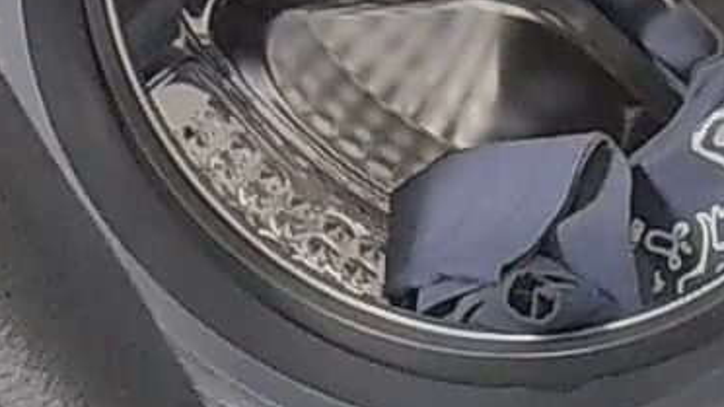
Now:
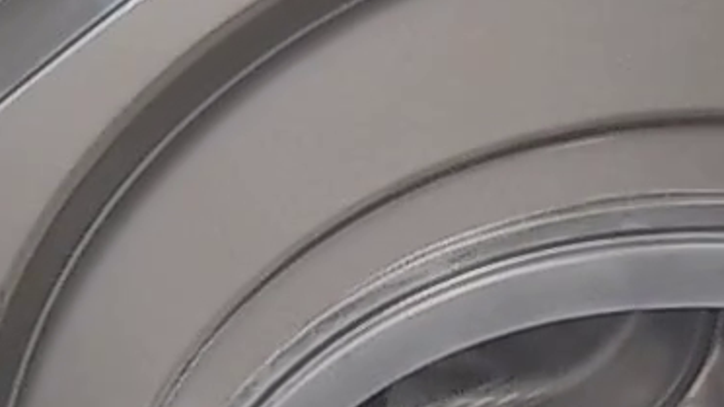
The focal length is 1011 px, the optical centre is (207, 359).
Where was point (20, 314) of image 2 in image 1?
out of view
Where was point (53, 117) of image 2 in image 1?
out of view
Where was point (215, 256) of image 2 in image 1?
out of view
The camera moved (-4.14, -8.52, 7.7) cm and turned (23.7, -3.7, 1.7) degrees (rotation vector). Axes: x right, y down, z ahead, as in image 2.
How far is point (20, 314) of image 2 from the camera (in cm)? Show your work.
Match in image 1: out of view, so can't triangulate
Depth by eye ≈ 29.8 cm
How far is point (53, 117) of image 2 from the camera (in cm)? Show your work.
Match in image 1: out of view, so can't triangulate
Depth by eye ≈ 26.5 cm
